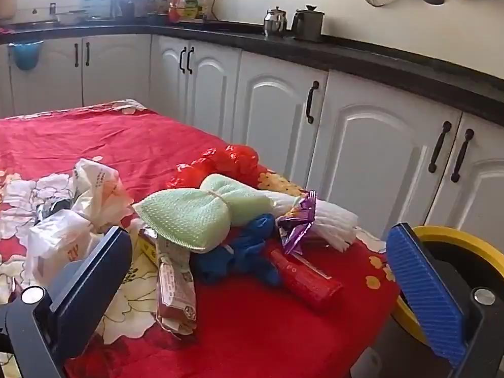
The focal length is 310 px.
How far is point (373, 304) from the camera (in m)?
0.260
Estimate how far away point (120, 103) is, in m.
0.716
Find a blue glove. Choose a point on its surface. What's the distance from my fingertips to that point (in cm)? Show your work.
Where the fingertips would meet: pixel (254, 228), depth ≈ 13.1 cm
Blue glove: pixel (241, 255), depth ≈ 26.9 cm
Forward = object depth − fingertip depth = 26.9 − 13.1 = 13.8 cm
Right of the fingertips ≈ -1.2 cm
Down from the fingertips ≈ 6.3 cm
Total distance = √(forward² + right² + down²) = √(13.8² + (-1.2)² + 6.3²) = 15.2 cm
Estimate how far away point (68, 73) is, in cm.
139.9
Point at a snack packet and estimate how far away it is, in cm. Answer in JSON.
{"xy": [175, 290], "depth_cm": 22.1}
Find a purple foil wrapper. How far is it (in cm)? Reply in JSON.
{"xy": [299, 225], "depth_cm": 29.3}
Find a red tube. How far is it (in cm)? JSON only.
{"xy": [307, 280], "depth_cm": 25.5}
